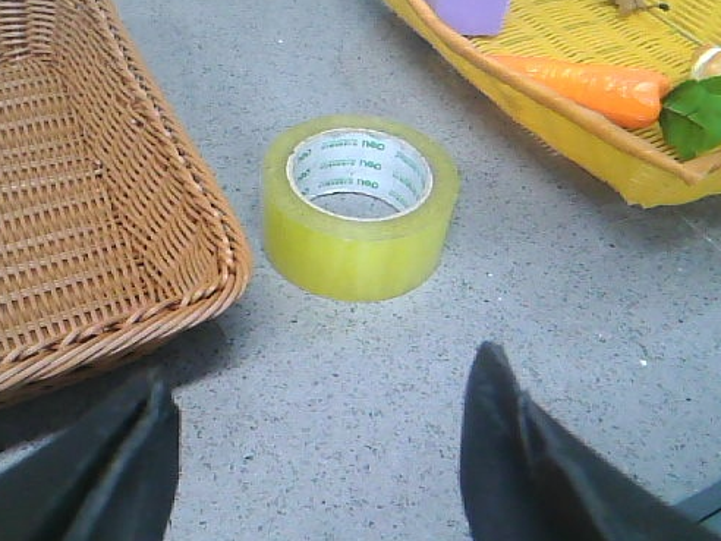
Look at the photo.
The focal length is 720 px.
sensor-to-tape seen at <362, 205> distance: 45.3 centimeters
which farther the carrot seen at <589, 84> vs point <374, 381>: The carrot seen at <589, 84>
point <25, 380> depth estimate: 27.0 centimeters
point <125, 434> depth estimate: 9.4 centimeters
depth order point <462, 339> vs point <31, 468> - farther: Point <462, 339>
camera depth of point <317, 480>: 32.1 centimeters
